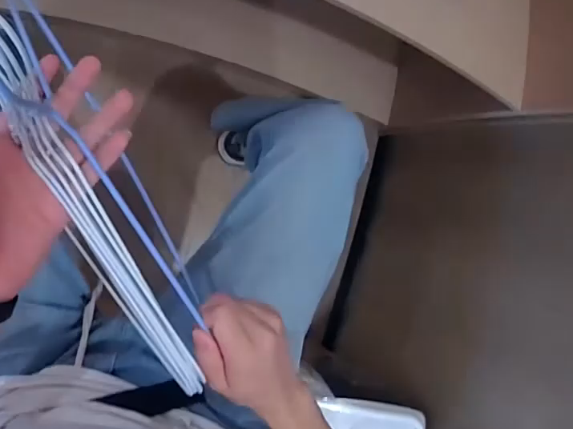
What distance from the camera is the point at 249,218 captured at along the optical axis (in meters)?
0.549

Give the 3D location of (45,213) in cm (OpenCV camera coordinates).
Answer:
(-15.3, -0.5, 29.2)

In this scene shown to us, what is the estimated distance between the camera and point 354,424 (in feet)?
2.194

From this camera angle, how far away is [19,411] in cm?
38.8

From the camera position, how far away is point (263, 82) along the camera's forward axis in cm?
103.6

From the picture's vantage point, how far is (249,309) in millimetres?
385

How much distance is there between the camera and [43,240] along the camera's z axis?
29.2 centimetres

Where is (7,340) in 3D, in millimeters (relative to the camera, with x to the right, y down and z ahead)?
(-277, 119, 424)

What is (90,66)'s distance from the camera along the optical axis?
0.297 m

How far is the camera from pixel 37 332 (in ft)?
1.460

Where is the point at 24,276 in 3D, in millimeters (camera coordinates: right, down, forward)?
(-166, 35, 281)

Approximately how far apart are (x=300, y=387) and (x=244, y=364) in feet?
0.265

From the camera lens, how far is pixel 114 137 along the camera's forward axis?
0.306 metres
